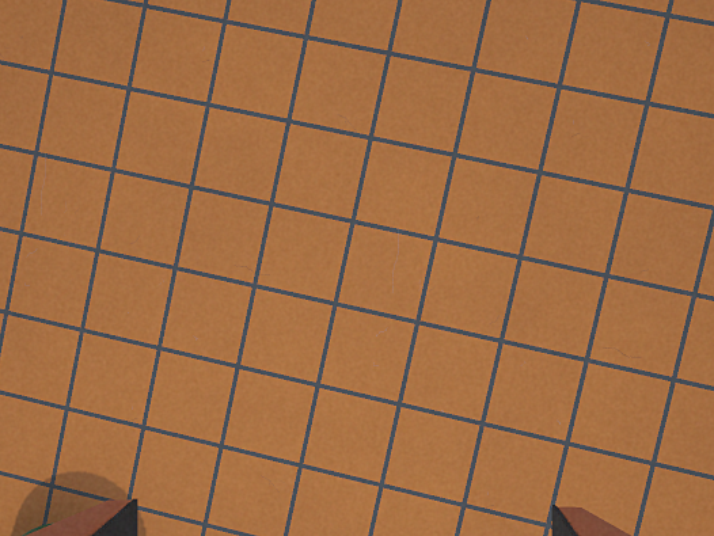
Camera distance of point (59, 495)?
26.7 cm.

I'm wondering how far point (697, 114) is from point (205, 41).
21.9 cm.

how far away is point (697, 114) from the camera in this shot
23.2 cm.

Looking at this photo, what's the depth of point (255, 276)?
25.6 cm.

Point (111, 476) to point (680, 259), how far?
27.7 cm.

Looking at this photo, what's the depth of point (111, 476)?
26.4 cm.

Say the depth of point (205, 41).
25.8 cm.

